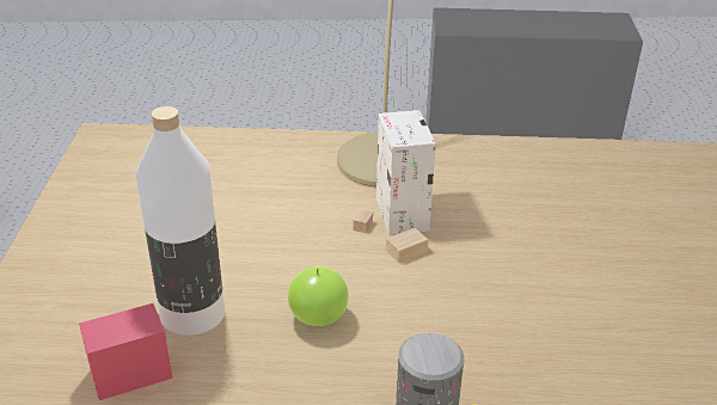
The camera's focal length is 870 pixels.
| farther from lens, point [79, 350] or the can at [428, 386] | Point [79, 350] |
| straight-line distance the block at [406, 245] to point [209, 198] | 336 millimeters |
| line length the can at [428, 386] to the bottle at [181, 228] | 351 millimeters |
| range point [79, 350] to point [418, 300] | 458 millimeters |
